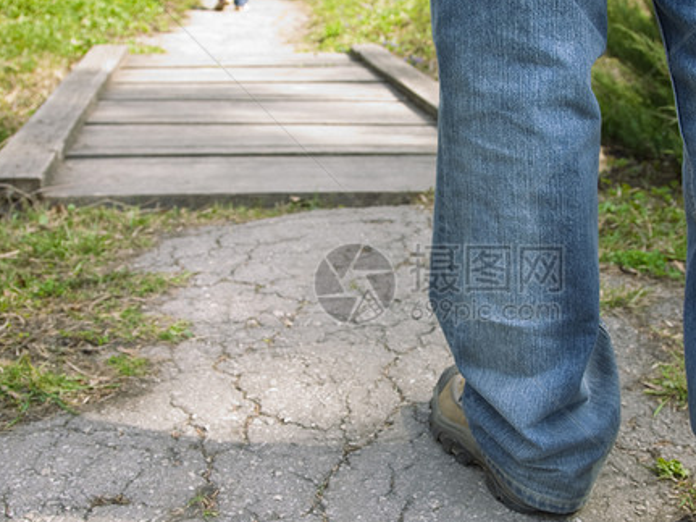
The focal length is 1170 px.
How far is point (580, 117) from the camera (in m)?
1.560
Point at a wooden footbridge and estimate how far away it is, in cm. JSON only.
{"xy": [226, 122], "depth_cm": 343.5}
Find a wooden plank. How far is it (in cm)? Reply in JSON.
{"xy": [241, 181], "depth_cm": 284.0}
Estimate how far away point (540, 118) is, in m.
1.536
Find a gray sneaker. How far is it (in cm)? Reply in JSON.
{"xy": [464, 437], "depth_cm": 175.2}
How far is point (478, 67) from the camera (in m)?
1.542
